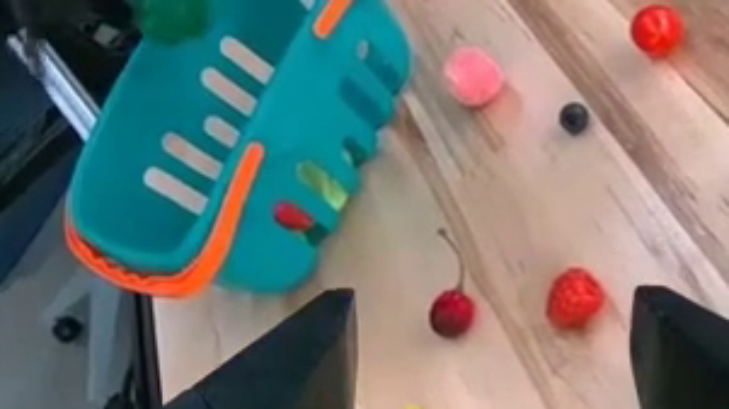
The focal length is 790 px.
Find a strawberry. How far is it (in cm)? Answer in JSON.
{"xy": [577, 296], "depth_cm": 34.6}
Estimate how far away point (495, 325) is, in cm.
38.0
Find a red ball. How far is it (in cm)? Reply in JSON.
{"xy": [659, 22], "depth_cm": 39.2}
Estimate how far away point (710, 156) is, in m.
0.361
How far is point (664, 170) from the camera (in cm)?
37.0
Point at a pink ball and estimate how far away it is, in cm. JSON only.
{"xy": [475, 78], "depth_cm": 44.6}
